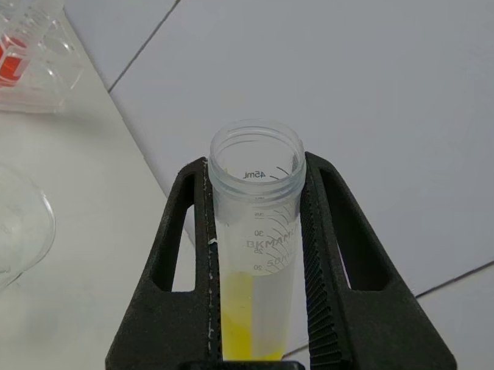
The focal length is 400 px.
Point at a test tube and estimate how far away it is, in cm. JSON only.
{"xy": [40, 6], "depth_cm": 35.9}
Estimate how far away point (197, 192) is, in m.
0.118
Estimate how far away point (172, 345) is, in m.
0.073
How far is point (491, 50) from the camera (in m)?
0.299
